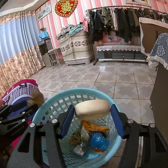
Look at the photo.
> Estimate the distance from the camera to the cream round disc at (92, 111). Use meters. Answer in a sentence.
The camera is 0.10 meters from the cream round disc at (92, 111).
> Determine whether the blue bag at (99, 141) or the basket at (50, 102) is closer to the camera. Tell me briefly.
Closer: the blue bag
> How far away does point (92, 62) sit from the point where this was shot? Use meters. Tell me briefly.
About 1.94 meters from the camera.
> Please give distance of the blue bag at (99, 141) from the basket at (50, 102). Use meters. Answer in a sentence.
It comes to 0.20 meters.
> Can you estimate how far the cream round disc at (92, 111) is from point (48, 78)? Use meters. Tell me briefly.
About 1.86 meters, straight-line.
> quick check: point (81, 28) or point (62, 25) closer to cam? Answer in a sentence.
Point (81, 28) is closer.
